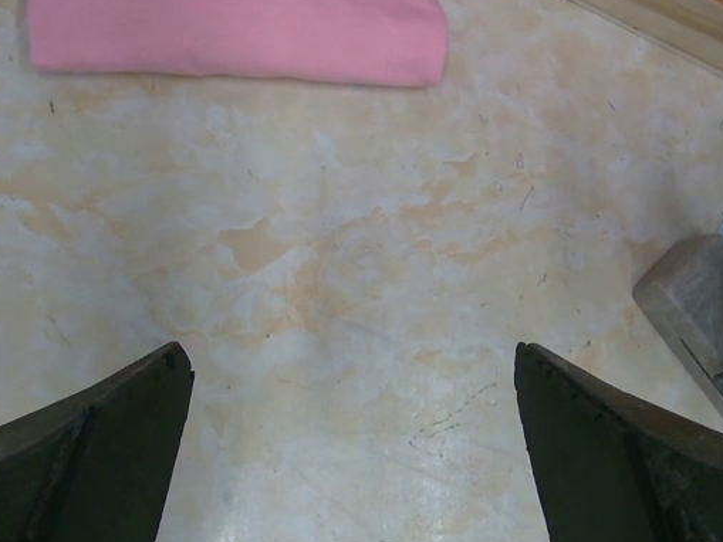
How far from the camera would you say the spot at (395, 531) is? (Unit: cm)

32.1

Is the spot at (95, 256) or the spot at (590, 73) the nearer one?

spot at (95, 256)

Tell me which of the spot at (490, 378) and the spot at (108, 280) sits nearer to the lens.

spot at (108, 280)

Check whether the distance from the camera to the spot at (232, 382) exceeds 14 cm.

Yep.

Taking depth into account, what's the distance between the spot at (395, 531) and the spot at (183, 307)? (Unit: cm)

17.9

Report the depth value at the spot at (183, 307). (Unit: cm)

30.8

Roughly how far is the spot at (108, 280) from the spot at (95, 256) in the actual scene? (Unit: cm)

1.5

